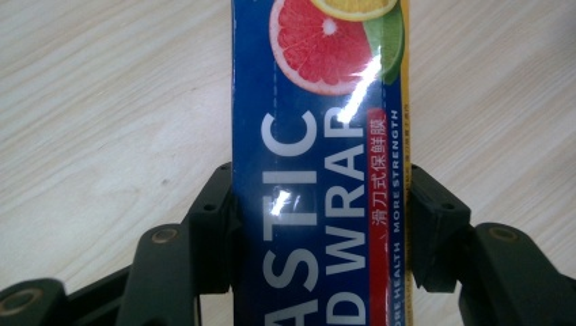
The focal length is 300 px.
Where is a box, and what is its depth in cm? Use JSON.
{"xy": [321, 163], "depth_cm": 6.7}
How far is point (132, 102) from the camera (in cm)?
14.8
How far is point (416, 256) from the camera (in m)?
0.07
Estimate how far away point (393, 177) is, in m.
0.07
